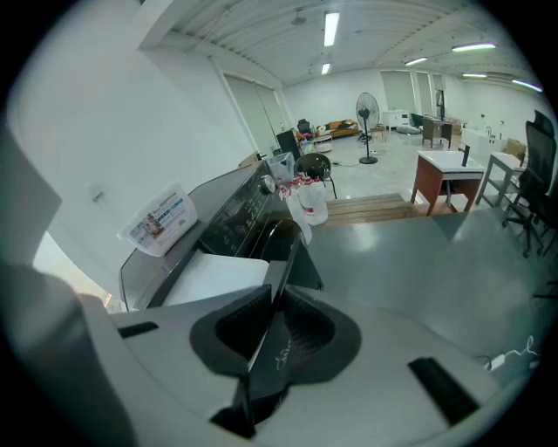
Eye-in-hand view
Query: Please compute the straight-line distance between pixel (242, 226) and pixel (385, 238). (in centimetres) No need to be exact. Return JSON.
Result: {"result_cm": 104}
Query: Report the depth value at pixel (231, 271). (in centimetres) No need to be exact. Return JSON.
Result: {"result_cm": 18}
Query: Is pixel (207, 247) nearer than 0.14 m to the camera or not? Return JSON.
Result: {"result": false}
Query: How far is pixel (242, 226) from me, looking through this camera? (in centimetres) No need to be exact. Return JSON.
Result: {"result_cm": 31}
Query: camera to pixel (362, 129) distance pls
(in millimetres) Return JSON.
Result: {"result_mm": 3511}
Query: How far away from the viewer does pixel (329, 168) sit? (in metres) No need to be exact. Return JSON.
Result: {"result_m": 1.71}
